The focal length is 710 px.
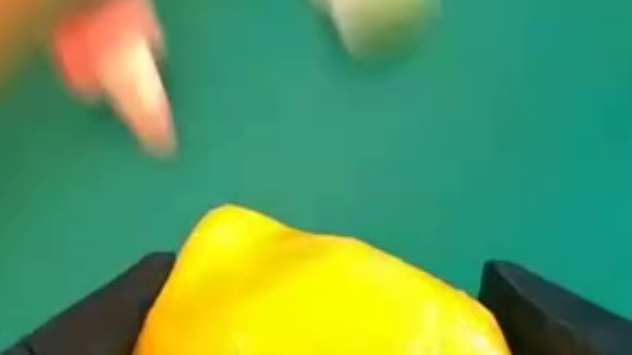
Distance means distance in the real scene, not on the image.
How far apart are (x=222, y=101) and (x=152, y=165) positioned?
0.03m

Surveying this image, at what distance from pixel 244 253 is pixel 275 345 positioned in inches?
0.70

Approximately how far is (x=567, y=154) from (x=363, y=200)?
0.06 metres

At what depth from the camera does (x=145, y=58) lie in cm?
17.2

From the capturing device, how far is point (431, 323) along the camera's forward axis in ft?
0.25

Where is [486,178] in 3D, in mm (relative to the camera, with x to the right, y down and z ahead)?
(43, 0, 189)

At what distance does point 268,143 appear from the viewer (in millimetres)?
184

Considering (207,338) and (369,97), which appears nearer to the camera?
(207,338)

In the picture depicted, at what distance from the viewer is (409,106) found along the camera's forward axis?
19.2 cm

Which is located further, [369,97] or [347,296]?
[369,97]

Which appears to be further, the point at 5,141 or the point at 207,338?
the point at 5,141

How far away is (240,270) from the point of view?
0.08 m

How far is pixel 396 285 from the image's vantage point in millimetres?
79

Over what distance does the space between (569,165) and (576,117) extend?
1.4 centimetres

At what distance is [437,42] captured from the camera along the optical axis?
20.0 cm

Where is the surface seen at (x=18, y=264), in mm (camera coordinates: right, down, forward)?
(-72, 21, 166)

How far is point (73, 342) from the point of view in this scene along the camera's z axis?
0.243ft

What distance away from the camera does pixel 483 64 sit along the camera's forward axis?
199mm

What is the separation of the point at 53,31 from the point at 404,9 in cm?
9.4

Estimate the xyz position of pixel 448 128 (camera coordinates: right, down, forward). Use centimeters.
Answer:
(3.5, -1.3, 19.2)

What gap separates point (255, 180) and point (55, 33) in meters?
0.07
